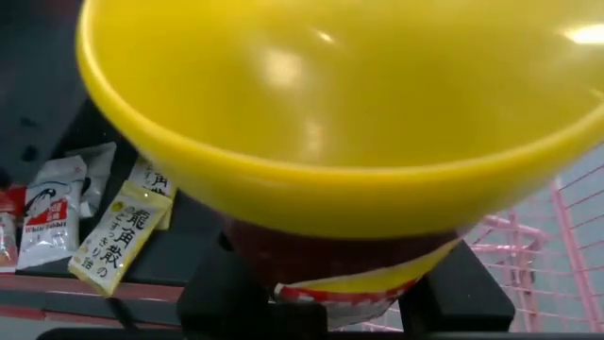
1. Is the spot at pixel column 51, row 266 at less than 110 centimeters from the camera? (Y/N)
Y
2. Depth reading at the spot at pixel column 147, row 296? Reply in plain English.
It's about 53.3 centimeters away.
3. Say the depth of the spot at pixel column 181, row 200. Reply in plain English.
I'd estimate 59.6 centimeters.
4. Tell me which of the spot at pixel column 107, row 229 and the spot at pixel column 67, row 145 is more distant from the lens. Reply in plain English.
It would be the spot at pixel column 67, row 145.
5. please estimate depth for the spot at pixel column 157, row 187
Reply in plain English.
The spot at pixel column 157, row 187 sits about 60.3 centimeters away.
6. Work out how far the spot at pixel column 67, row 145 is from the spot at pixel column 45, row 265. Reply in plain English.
Approximately 26.8 centimeters.
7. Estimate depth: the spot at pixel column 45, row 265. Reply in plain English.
Maybe 58.6 centimeters.
